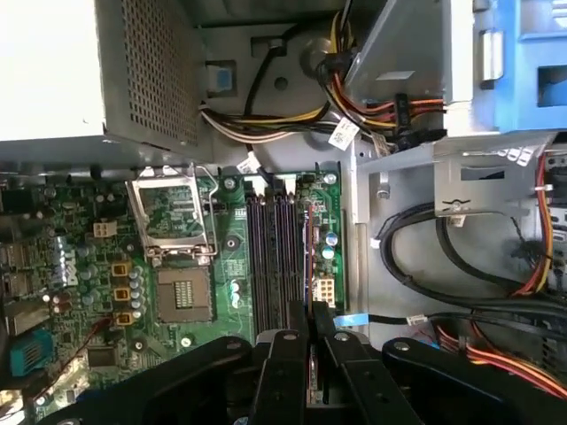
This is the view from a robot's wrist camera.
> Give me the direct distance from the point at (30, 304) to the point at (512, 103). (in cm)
30.6 cm
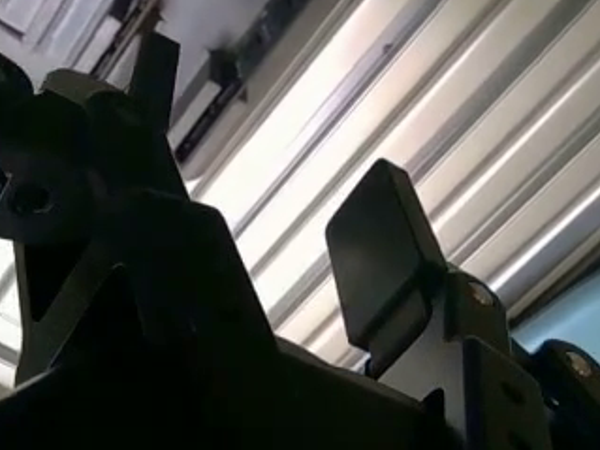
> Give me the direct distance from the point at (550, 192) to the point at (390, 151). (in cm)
6.5 cm
